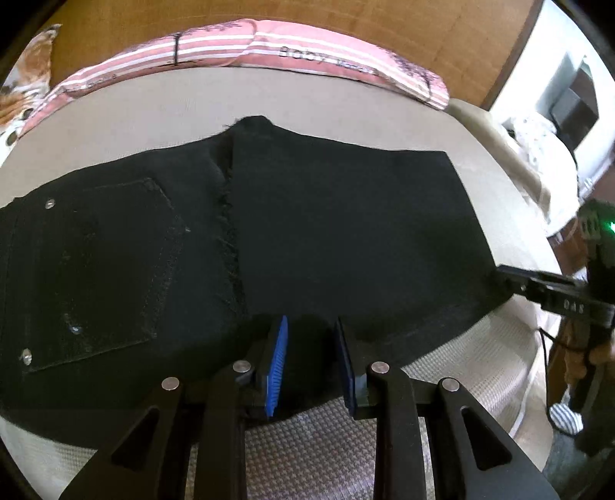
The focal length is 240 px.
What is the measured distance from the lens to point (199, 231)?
13.7 centimetres

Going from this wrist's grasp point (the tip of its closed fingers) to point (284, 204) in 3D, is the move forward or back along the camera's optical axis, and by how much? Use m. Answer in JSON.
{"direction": "forward", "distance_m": 0.033}

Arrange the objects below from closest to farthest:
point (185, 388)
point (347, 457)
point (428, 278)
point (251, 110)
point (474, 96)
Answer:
point (185, 388)
point (347, 457)
point (428, 278)
point (251, 110)
point (474, 96)

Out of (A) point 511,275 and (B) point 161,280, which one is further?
(A) point 511,275

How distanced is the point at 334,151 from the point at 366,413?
21.5 cm

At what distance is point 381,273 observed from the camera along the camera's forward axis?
16.0 cm

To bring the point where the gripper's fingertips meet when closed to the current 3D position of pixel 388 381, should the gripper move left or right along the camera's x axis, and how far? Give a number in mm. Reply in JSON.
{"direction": "right", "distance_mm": 26}

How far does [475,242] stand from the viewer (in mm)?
215

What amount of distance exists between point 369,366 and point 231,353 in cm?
7.2

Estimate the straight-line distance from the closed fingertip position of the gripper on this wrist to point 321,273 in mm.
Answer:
32

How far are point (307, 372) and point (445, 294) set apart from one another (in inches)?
5.12

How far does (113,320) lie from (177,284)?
0.150 feet

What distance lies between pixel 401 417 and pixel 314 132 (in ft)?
0.88

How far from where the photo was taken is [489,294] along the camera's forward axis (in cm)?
18.9

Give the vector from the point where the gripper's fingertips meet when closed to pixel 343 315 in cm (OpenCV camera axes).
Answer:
(2.1, -0.2, 0.6)

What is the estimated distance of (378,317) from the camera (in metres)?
0.14

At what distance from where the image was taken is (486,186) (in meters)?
0.34

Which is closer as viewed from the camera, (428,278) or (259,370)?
(259,370)

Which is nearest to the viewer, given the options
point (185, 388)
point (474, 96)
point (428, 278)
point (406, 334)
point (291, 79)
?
point (185, 388)

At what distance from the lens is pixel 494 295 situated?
190mm

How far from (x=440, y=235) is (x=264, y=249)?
16.4 centimetres

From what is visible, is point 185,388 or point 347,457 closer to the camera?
point 185,388

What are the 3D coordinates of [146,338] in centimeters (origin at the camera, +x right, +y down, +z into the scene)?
(-8.6, 4.1, 9.9)

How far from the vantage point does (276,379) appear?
7.8 centimetres

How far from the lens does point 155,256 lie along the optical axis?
0.12m

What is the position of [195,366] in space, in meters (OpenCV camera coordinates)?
(-0.058, 0.054, 0.102)

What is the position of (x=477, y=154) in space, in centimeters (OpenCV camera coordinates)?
(40.5, -25.2, 41.9)
